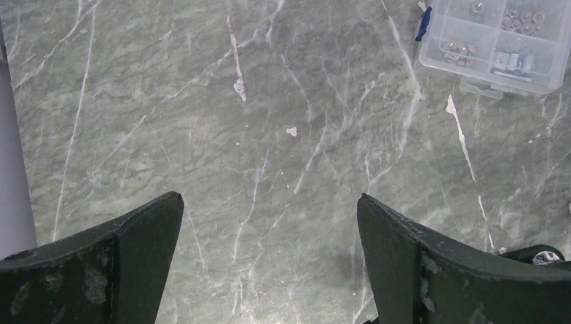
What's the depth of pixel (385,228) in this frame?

10.8 cm, roughly.

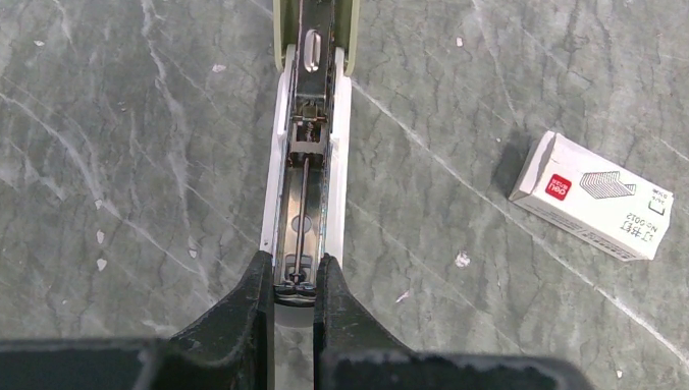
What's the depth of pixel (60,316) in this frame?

16.0 cm, roughly.

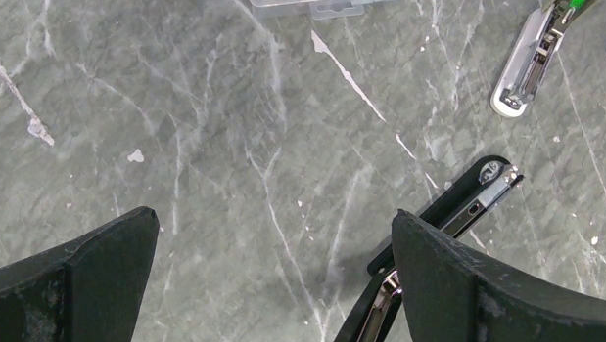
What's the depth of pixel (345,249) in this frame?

35.0 cm, roughly.

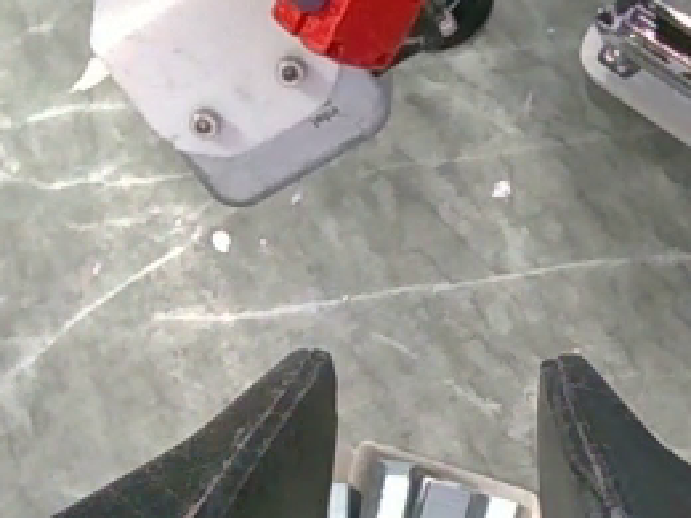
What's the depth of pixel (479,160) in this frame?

35.7 cm, roughly.

